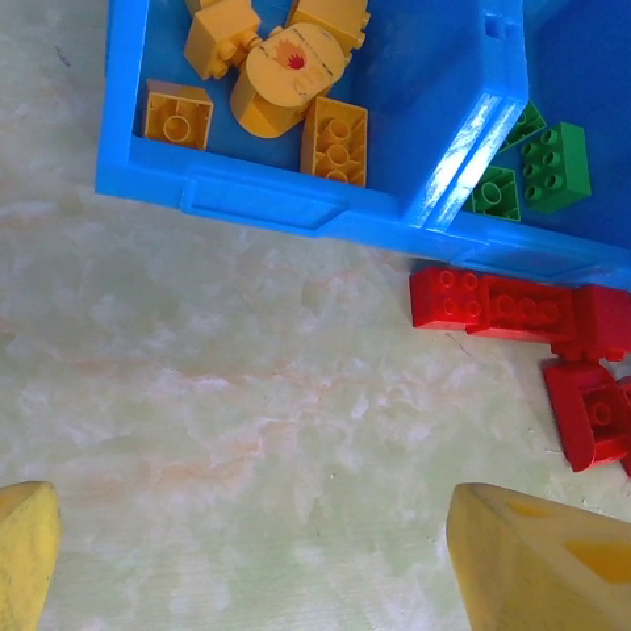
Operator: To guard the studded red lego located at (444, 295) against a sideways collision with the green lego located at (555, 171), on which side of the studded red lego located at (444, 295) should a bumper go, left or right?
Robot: Right.
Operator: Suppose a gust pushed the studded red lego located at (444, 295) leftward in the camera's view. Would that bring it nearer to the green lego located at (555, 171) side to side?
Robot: No.
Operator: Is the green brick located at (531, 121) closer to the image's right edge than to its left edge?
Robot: Yes.
